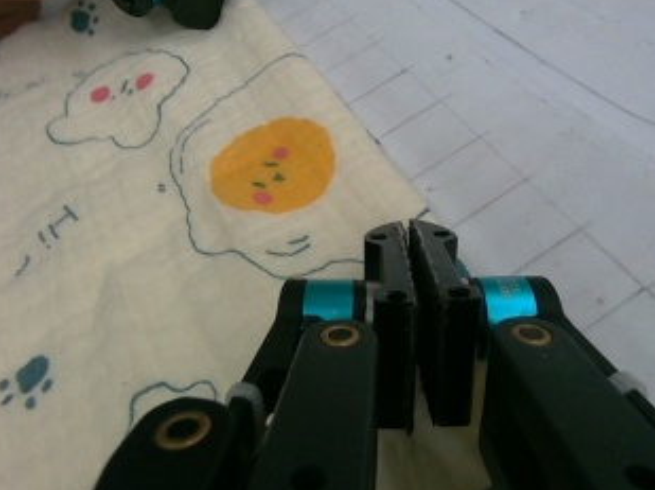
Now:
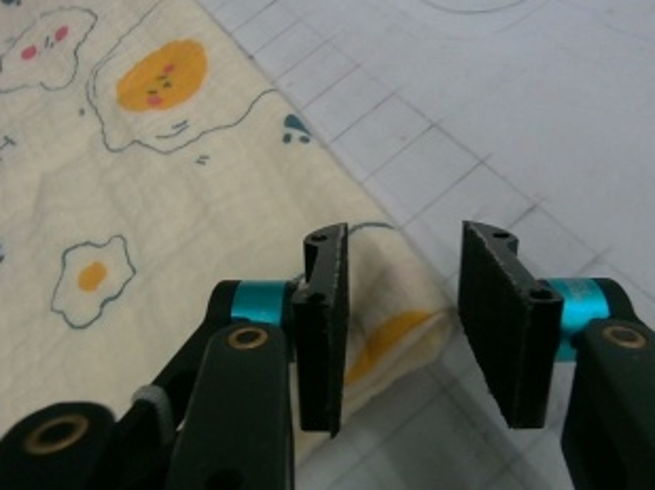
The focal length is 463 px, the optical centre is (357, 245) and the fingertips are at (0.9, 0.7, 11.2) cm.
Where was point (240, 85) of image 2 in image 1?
[382, 204]
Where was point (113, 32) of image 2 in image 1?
[209, 92]
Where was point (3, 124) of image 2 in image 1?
[63, 185]
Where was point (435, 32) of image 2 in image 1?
[634, 150]
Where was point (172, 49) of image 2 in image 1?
[285, 128]
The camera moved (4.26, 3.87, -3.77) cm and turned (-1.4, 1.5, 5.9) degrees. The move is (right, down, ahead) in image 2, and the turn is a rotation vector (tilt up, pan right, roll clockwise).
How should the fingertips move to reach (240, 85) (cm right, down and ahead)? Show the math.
In image 1: (382, 204)
Lens distortion: small
With the camera's turn undone = (382, 204) rotated by (1.4, -1.5, -5.9) degrees = (365, 191)
Shift in x = 365 - 240 = 125 px
Pixels from centre = 365 - 357 = 8 px
Depth = (focal length · move right - pixels from centre · move ahead) / shift = (463 · 4.26 - 8 · (-3.77)) / 125 = (1972.38 - (-30.16)) / 125 = 2002.54 / 125 = 16.0 cm
Right of the camera = (x - centre x) · depth / focal length = (240 - 357) · 16.0 / 463 = -4.0 cm
Down from the camera = (y - centre y) · depth / focal length = (85 - 245) · 16.0 / 463 = -5.5 cm
Offset = (right, down, depth) - fingertips = (-4.0, -5.5, 16.0) - (0.9, 0.7, 11.2) = (-4.9, -6.2, 4.8) cm
Would the fingertips close on that exact spot? no
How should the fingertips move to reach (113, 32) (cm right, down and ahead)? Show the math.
In image 1: (209, 92)
Lens distortion: small
With the camera's turn undone = (209, 92) rotated by (1.4, -1.5, -5.9) degrees = (178, 95)
Shift in x = 178 - 113 = 65 px
Pixels from centre = 178 - 357 = -179 px
Depth = (focal length · move right - pixels from centre · move ahead) / shift = (463 · 4.26 - (-179) · (-3.77)) / 65 = (1972.38 - 674.83) / 65 = 1297.55 / 65 = 20.0 cm
Right of the camera ≈ -10.7 cm
Down from the camera ≈ -9.3 cm
Offset = (right, down, depth) - fingertips = (-10.7, -9.3, 20.0) - (0.9, 0.7, 11.2) = (-11.6, -10.0, 8.8) cm
Would the fingertips close on that exact spot? no
